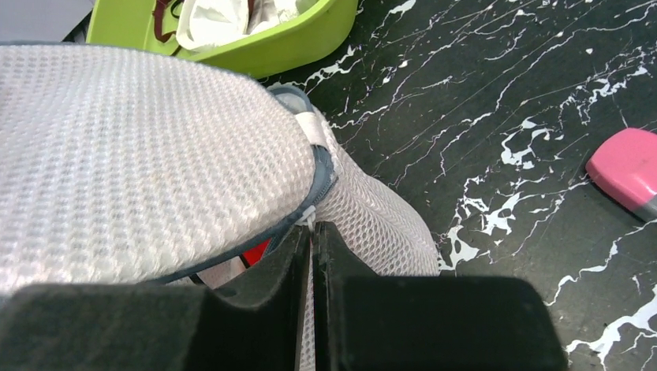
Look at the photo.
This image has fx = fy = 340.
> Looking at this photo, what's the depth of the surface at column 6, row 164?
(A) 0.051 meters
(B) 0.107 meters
B
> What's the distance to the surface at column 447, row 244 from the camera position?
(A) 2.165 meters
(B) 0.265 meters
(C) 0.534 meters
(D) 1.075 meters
B
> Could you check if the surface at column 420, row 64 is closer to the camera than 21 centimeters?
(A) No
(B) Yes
A
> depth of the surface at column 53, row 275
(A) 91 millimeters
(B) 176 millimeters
A
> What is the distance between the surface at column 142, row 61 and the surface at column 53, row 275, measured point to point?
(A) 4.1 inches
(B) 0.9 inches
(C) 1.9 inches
A
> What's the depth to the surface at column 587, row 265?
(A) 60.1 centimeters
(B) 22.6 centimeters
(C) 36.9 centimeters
B
